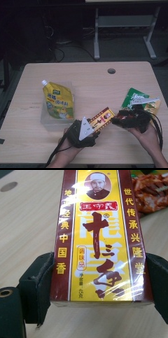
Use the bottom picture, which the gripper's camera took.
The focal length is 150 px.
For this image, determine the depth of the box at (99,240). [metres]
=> Roughly 0.092 metres.
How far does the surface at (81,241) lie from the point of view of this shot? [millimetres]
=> About 92 millimetres.
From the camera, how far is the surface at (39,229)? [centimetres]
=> Depth: 26.3 centimetres.
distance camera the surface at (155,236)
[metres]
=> Its depth is about 0.198 metres.
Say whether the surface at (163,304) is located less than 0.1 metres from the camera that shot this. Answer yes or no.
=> Yes.
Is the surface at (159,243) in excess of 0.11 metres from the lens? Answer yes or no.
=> Yes.
